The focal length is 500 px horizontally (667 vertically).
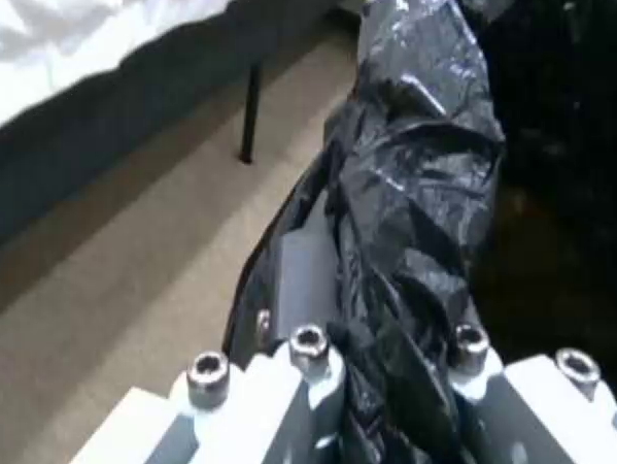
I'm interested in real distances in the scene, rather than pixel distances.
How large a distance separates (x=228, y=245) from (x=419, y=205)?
2.548ft

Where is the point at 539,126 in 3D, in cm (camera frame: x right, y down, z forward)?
(8.8, -3.0, 19.0)

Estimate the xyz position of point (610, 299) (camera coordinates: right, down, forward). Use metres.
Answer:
(0.133, 0.022, 0.221)

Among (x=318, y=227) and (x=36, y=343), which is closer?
(x=318, y=227)

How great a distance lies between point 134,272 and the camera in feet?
2.505

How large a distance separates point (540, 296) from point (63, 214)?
76.7 centimetres

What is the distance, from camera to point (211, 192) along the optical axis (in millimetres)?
956

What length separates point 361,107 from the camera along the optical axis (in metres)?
0.118

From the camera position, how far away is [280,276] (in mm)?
110

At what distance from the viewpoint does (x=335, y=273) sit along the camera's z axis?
108 mm

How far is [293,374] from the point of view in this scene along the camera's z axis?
0.088m

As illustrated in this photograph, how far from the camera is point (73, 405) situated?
0.593m

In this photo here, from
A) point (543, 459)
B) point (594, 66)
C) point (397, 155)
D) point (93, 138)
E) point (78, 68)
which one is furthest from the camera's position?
point (93, 138)

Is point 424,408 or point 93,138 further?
point 93,138

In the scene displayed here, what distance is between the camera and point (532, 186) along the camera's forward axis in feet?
0.680

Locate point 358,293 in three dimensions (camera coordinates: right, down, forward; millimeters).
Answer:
(10, 9, 97)

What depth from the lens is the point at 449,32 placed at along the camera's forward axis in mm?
116

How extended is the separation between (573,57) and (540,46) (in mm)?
14

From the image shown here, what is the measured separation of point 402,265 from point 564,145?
0.135m

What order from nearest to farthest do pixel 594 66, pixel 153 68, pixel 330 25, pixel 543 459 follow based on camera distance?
1. pixel 543 459
2. pixel 594 66
3. pixel 153 68
4. pixel 330 25

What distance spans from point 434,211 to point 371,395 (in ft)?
0.097

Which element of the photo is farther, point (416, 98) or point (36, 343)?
point (36, 343)

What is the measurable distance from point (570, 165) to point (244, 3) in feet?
2.104
